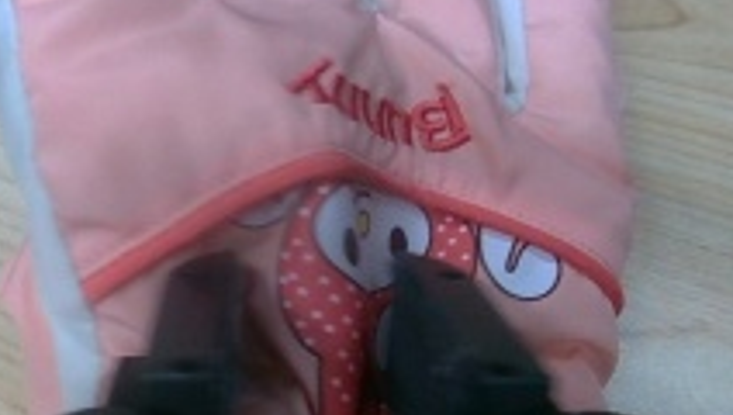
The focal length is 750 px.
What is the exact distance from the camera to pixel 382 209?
0.101 meters

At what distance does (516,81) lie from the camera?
11.8 cm

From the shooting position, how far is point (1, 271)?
5.22 inches

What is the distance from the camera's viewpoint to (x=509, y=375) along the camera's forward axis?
0.074m

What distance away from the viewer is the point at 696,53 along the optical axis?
0.531 feet

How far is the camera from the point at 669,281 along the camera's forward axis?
0.463ft

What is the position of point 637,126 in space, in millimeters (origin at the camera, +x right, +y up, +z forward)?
(50, 15, 154)

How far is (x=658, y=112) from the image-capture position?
0.156 m

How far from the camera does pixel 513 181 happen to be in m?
0.105

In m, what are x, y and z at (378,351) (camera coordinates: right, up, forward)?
(0.001, -0.018, 0.095)

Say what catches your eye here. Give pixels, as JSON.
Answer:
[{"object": "pink glove", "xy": [285, 43]}]

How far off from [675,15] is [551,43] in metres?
0.056

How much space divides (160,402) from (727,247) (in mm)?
112
